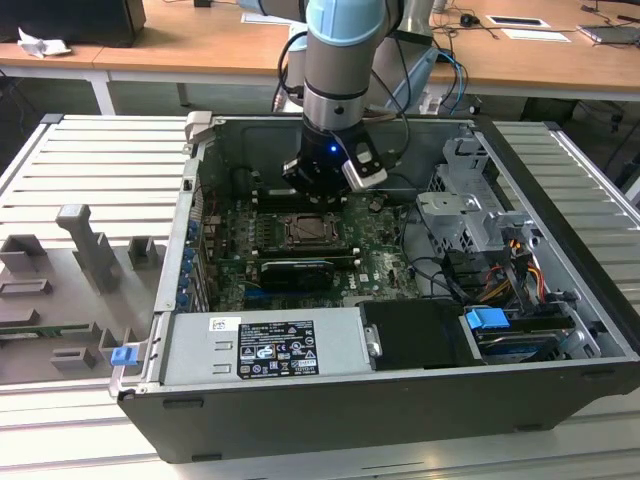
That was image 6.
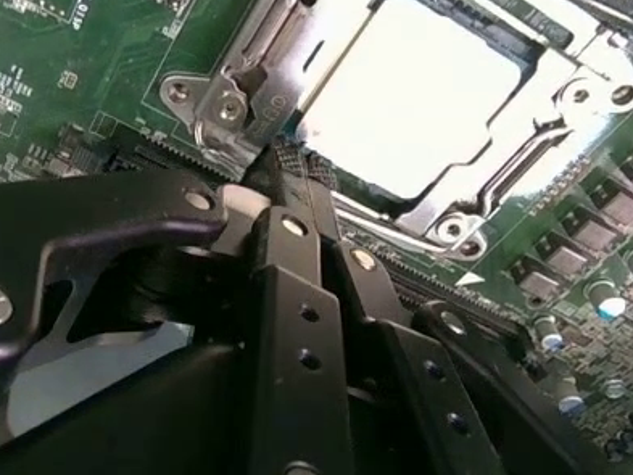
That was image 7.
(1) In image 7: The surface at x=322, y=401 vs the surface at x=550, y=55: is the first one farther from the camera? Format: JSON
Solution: {"answer": false}
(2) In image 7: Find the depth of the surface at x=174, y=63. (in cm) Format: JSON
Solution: {"answer_cm": 15.3}
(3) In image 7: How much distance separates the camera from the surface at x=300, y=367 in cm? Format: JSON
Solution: {"answer_cm": 8.1}
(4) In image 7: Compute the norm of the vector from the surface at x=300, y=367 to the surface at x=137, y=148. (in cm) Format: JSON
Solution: {"answer_cm": 10.0}
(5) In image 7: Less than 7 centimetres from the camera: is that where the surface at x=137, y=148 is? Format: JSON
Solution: {"answer": false}
